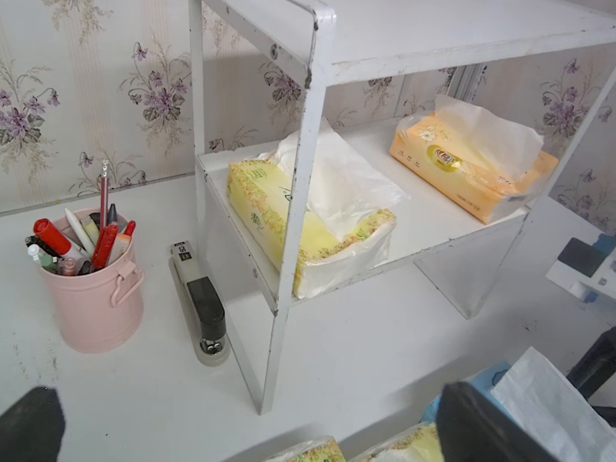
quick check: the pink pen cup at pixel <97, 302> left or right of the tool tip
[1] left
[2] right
1
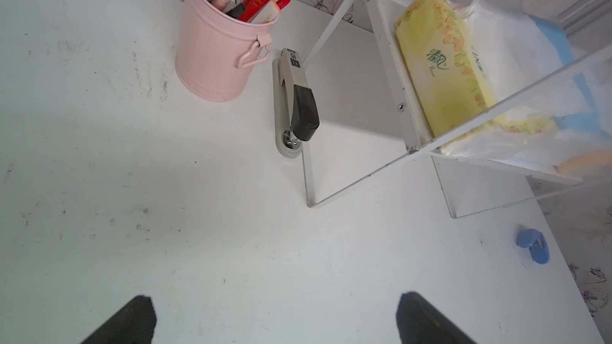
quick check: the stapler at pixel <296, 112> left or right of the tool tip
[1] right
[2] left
1
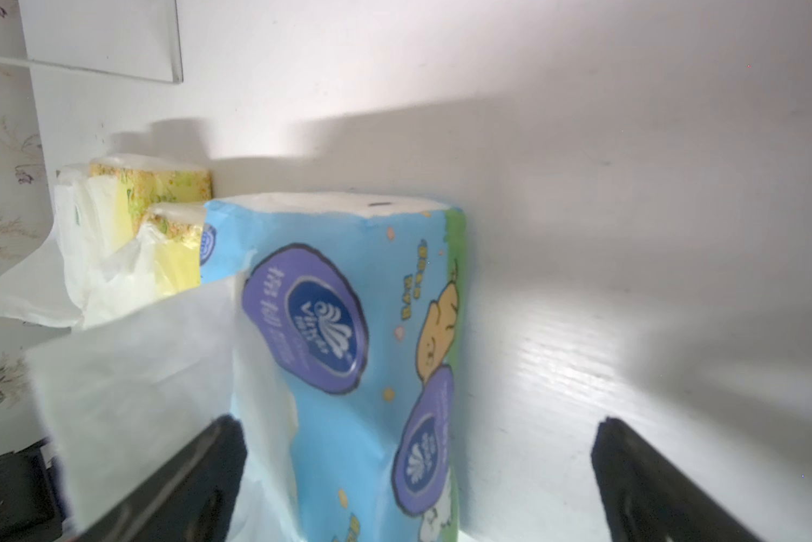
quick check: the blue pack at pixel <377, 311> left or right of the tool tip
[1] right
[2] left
2
